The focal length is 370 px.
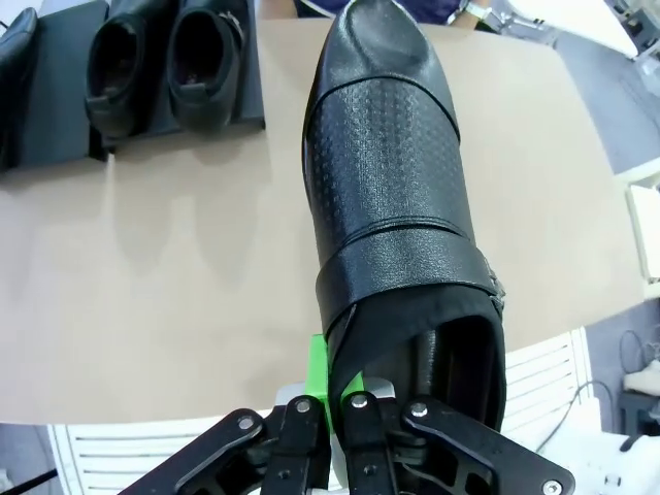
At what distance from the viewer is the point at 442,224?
4.90 inches

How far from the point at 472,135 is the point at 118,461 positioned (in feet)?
2.597

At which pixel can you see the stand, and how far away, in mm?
(62,103), 374 mm

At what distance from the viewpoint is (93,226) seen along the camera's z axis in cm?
42.6

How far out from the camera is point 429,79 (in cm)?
14.6

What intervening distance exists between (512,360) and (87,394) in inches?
27.02

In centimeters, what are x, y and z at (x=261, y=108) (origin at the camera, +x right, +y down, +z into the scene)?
(-9.0, -18.0, 43.2)

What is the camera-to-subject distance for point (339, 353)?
0.365ft

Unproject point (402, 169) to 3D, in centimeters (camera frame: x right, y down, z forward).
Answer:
(2.4, -3.0, 12.8)

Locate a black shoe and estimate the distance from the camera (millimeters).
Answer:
[397, 197], 125 millimeters

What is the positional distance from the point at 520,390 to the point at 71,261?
763mm

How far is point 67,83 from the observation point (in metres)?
0.373

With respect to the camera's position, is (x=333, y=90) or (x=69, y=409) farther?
(x=69, y=409)

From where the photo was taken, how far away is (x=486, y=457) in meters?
0.075

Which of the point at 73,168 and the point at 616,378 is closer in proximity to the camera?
the point at 73,168

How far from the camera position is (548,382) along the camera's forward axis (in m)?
0.620

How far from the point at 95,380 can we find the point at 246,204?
30.2 centimetres

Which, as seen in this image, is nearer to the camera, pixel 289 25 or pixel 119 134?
pixel 119 134

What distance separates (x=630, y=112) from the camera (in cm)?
193.9
